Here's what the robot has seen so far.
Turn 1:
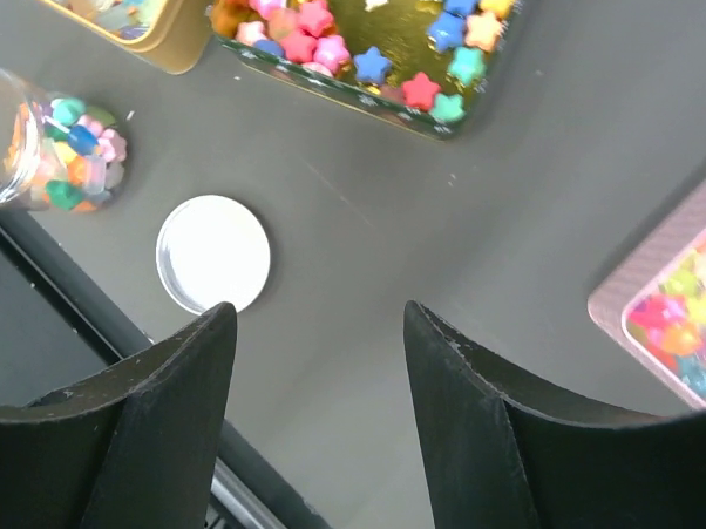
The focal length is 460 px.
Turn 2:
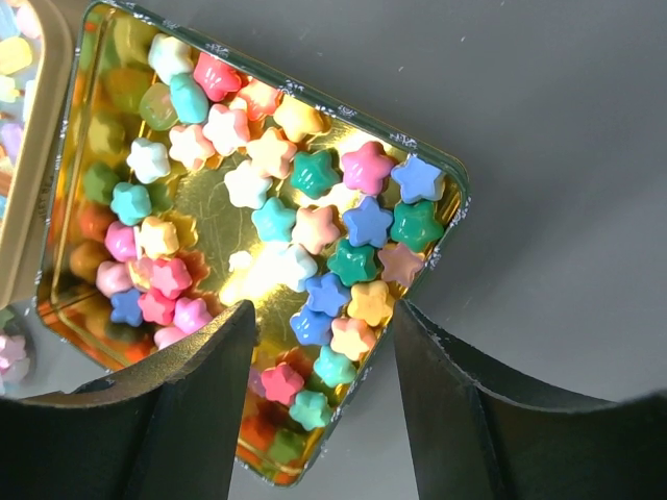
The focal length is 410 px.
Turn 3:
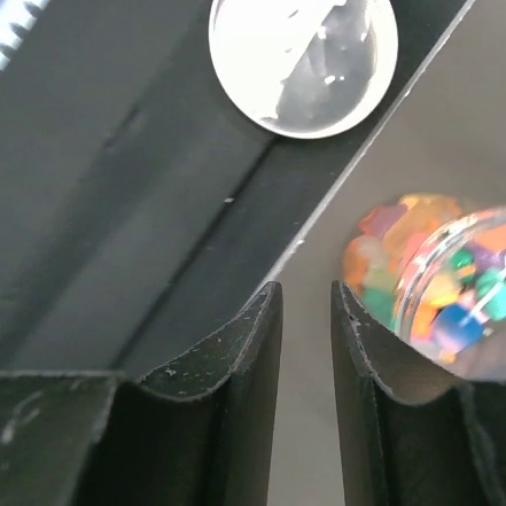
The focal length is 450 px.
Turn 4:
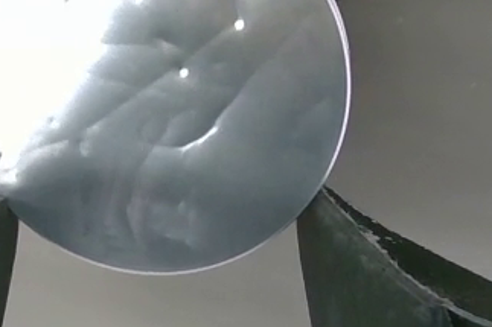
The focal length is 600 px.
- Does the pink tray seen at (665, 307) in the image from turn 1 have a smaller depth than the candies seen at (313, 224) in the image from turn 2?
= no
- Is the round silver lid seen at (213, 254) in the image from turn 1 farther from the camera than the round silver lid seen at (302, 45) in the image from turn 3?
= yes
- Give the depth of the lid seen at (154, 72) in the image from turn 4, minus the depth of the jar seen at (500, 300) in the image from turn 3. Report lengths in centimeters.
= -10
